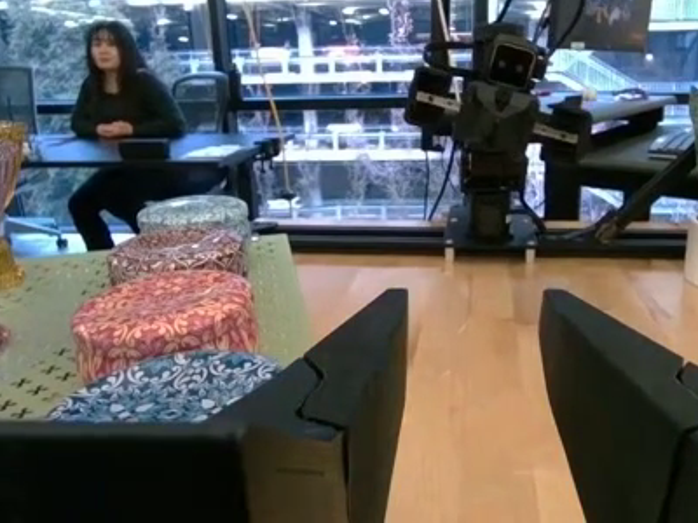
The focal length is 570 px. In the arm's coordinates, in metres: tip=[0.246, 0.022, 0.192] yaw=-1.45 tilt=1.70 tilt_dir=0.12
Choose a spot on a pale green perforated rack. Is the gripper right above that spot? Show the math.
Pale green perforated rack: at (18, 384)
Going straight down, the gripper lands: below the image
Offset right in the image ~ -0.183 m
Offset up in the image ~ 0.116 m
Image right, in the arm's axes = (cos(yaw), sin(yaw)) = (cos(-1.45), sin(-1.45)) = (0.121, -0.993)
Image up, in the arm's axes = (-sin(yaw), cos(yaw)) = (0.993, 0.121)
Move = offset right * image right + offset up * image up = -0.183 * (0.121, -0.993) + 0.116 * (0.993, 0.121) = (0.093, 0.196) m
New position = tip + move = (0.246, 0.022) + (0.093, 0.196) = (0.339, 0.218) m
Distance to move = sqrt(0.093**2 + 0.196**2) = 0.217 m
Lined up (within 0.02 m)? 0.217 >= 0.02, so no
